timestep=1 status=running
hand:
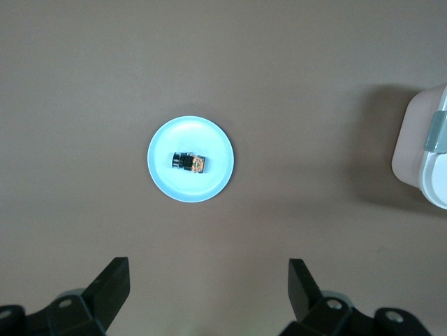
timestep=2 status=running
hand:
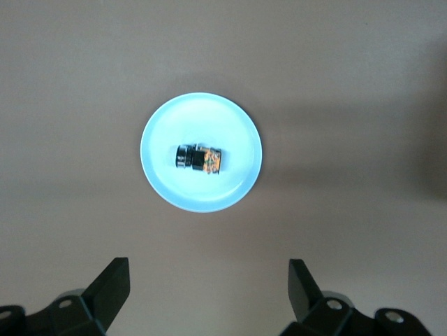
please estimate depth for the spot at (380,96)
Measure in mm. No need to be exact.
398 millimetres.
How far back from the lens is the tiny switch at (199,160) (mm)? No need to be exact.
402 millimetres.
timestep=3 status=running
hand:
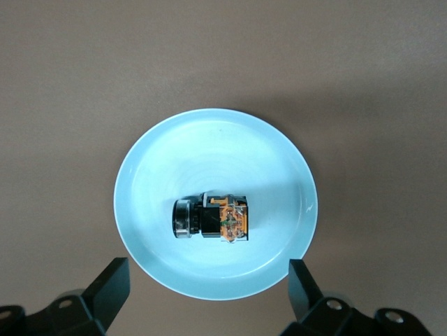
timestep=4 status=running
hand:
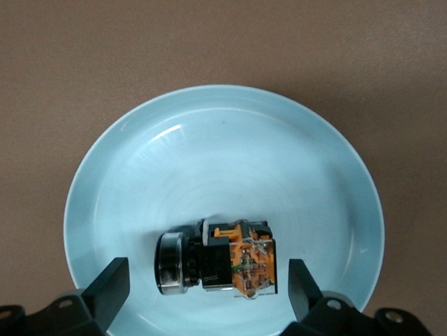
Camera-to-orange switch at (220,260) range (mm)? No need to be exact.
145 millimetres.
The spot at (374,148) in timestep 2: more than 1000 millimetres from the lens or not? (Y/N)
N.
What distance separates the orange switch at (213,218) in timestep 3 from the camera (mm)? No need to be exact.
234 millimetres.
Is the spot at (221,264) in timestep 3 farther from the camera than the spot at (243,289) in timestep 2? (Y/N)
N.
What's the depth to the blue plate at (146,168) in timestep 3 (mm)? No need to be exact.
255 millimetres.
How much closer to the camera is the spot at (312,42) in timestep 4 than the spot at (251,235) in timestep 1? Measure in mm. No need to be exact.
469 millimetres.
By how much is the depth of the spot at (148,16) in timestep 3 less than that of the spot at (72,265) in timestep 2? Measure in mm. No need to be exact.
272 millimetres.
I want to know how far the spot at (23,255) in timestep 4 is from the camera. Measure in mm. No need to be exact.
188 millimetres.
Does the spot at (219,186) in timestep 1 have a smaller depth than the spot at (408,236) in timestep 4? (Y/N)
N.
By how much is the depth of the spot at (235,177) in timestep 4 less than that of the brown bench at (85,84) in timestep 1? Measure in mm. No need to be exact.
418 millimetres.
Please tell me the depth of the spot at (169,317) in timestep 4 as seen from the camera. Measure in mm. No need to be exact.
187 millimetres.
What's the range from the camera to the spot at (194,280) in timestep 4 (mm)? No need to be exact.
149 millimetres.
